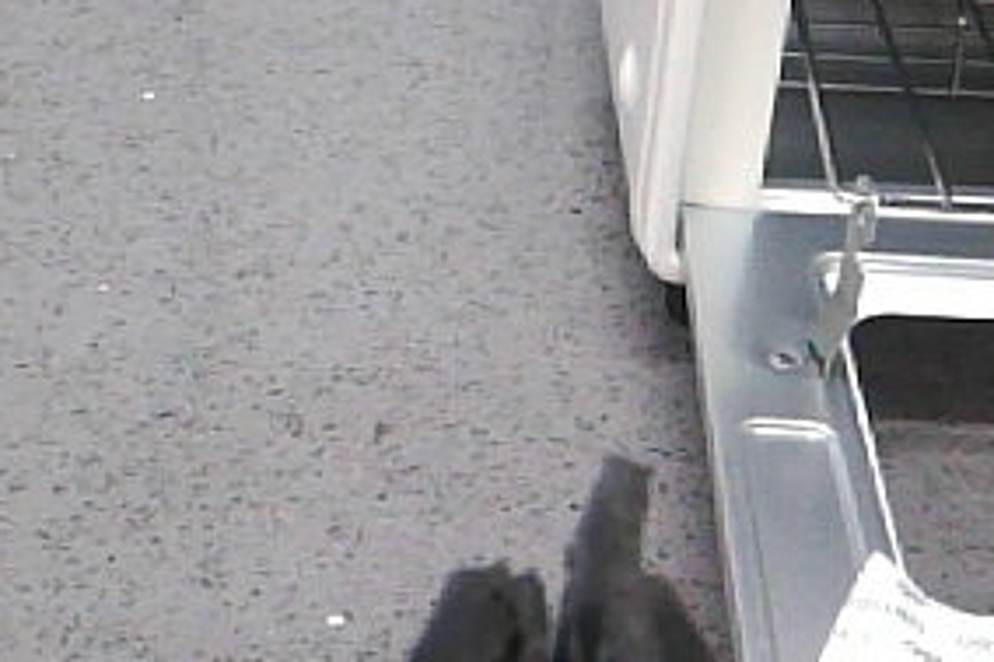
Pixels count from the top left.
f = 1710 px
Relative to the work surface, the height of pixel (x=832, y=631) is 37 millimetres.
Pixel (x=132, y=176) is 0 millimetres above the work surface.
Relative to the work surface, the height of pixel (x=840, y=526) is 37 millimetres.
